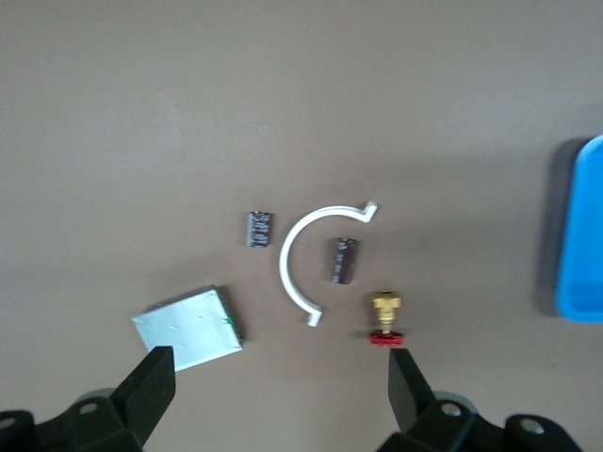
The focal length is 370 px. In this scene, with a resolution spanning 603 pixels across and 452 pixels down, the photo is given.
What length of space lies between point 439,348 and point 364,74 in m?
0.421

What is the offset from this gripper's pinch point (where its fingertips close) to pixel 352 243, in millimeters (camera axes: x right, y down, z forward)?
(78, -44, 346)

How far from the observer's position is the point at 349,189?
51.7cm

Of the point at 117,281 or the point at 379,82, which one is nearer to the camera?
the point at 379,82

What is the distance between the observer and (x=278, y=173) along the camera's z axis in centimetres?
51.4

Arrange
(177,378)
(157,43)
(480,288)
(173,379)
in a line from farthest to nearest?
1. (177,378)
2. (480,288)
3. (157,43)
4. (173,379)

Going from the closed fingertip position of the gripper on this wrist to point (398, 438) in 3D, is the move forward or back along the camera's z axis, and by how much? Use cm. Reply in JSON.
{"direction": "back", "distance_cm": 7.8}

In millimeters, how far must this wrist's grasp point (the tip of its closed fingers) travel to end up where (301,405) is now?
480

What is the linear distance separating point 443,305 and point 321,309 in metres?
0.184

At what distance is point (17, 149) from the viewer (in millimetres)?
508

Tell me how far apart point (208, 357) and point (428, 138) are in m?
0.440

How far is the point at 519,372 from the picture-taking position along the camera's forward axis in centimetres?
57.3

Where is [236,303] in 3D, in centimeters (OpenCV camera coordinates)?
(-10.3, 11.2, 55.5)

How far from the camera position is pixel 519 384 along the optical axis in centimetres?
57.7

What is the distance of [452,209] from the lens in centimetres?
52.1

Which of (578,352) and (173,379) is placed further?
(578,352)

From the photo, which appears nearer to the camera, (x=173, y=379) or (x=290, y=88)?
(x=173, y=379)

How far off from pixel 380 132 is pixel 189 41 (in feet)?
0.920

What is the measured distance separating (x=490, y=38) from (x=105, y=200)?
1.872 ft

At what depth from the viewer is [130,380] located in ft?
0.397

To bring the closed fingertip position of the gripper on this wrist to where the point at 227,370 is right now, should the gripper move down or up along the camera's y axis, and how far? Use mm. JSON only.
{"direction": "down", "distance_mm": 161}

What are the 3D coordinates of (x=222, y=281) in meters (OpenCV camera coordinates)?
(-0.122, 0.077, 0.548)

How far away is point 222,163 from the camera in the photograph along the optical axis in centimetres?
51.2

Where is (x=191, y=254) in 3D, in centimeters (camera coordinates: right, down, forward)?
(-16.7, 3.6, 53.9)

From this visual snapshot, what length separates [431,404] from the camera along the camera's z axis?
0.111 meters

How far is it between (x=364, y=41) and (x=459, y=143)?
18.8 centimetres

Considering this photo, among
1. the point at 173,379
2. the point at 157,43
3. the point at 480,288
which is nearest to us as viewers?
the point at 173,379
